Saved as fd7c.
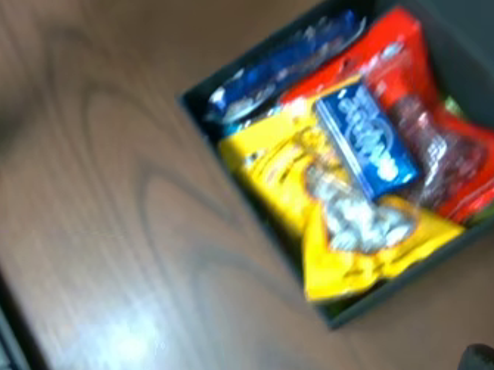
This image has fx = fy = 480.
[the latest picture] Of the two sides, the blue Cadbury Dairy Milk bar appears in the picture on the right.
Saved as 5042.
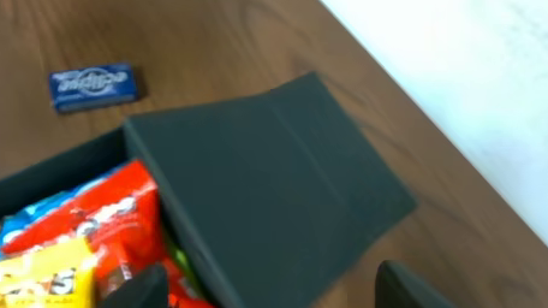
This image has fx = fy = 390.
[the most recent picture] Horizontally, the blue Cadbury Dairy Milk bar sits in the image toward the left.
